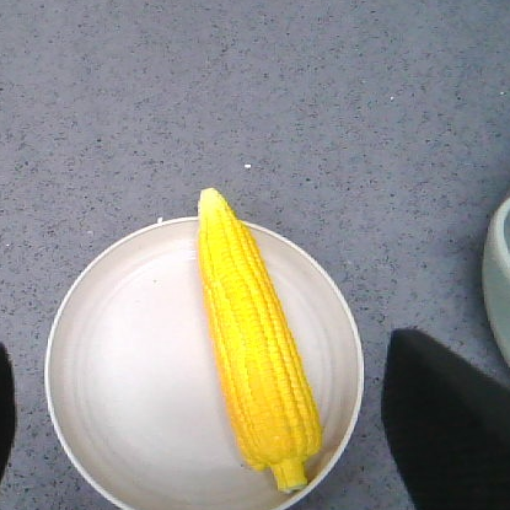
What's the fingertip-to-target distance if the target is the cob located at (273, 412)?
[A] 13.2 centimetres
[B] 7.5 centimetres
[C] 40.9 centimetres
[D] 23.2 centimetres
[D] 23.2 centimetres
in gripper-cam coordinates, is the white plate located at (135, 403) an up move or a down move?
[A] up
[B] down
[B] down
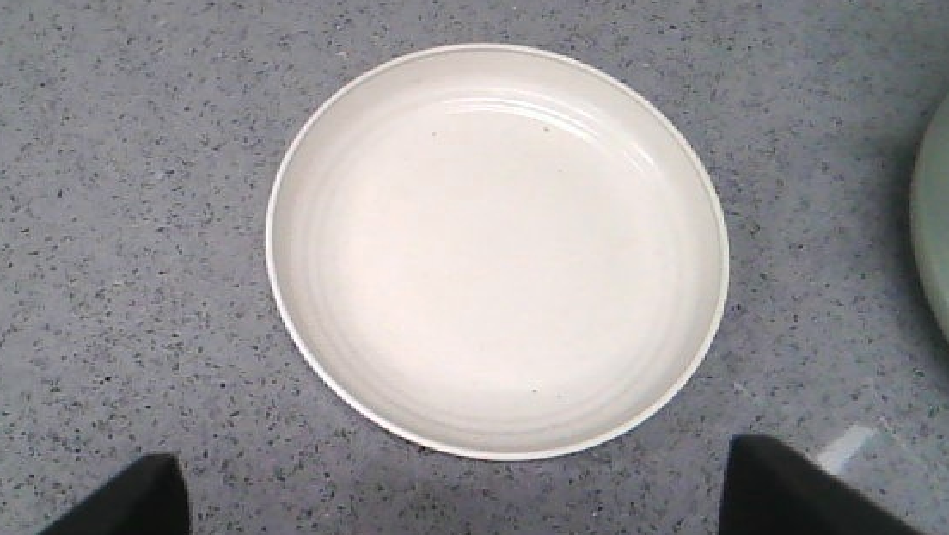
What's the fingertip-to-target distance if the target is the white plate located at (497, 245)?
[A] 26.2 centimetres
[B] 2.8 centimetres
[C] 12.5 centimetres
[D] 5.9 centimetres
[A] 26.2 centimetres
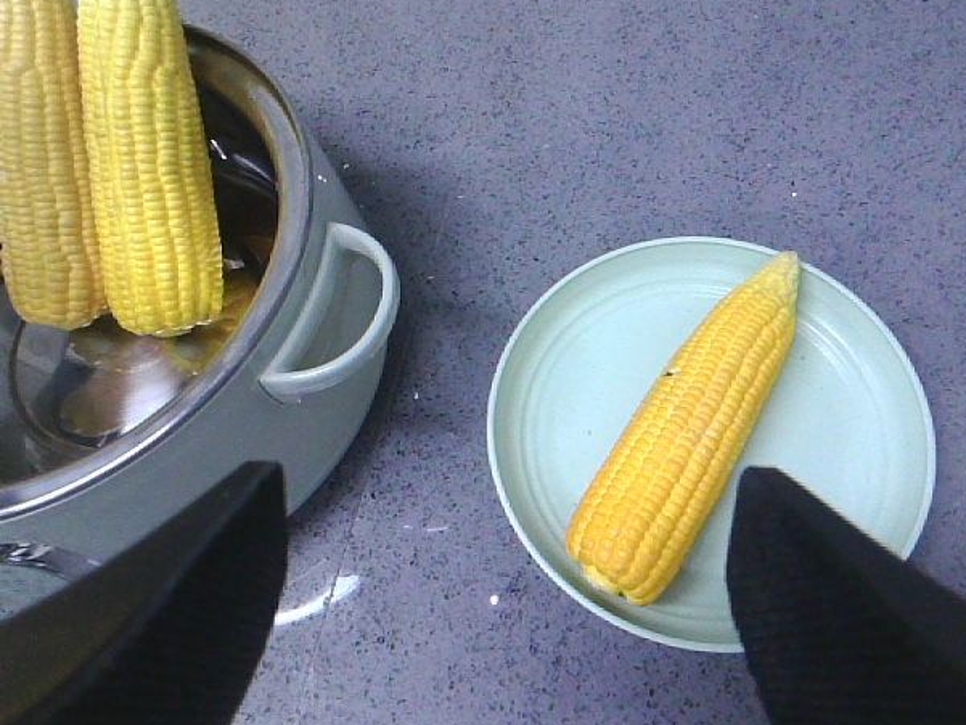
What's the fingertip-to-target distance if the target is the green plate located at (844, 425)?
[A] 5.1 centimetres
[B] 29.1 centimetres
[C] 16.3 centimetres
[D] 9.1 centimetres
[B] 29.1 centimetres
